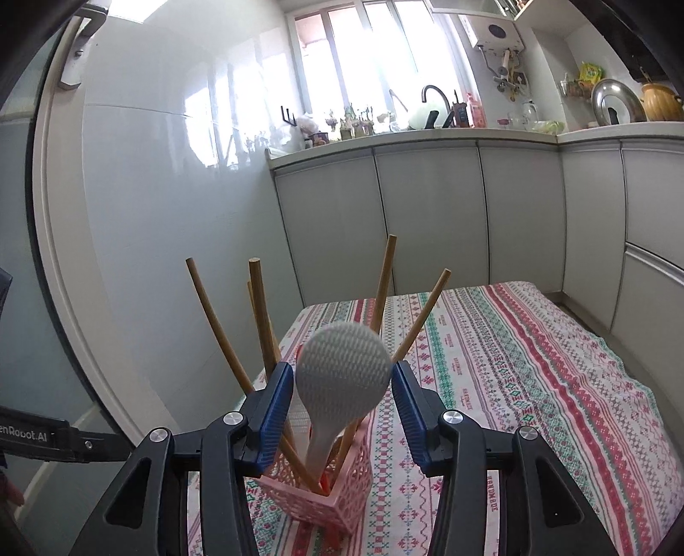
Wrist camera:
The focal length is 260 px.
Operator: Need depth of the spot at pixel x=154, y=135 from the camera.
Robot: ~0.369 m
Operator: Find the distance between the spot at pixel x=376, y=251 and the camera.
Robot: ~0.997 m
Operator: Is the spot at pixel x=341, y=339 further back in the scene than the spot at pixel x=148, y=304? (Y/N)
Robot: N
